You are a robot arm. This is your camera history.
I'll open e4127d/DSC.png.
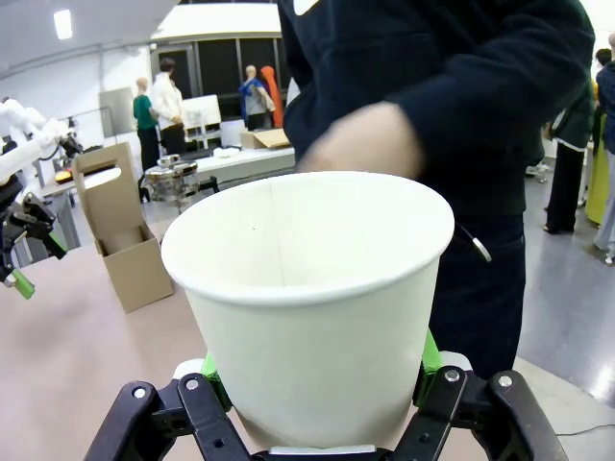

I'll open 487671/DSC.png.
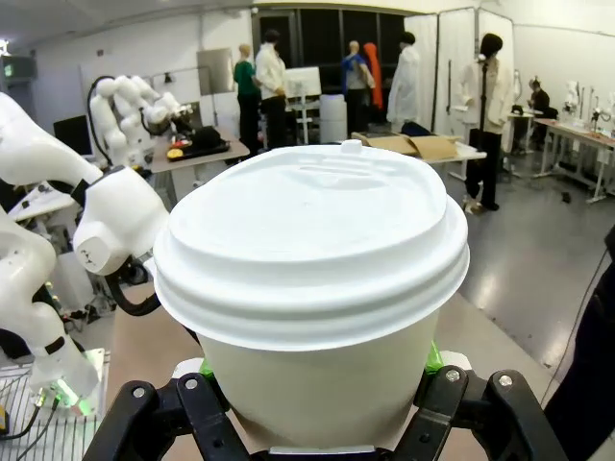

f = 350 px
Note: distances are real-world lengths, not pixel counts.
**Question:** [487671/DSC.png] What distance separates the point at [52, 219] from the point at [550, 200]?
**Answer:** approx. 483.8 cm

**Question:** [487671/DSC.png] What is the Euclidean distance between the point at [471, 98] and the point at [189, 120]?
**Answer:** approx. 245.6 cm

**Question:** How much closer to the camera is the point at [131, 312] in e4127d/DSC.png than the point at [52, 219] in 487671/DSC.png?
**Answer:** 146.8 cm

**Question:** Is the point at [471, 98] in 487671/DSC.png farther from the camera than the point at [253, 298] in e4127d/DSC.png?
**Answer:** yes

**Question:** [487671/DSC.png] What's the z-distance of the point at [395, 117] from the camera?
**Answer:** approx. 360.6 cm

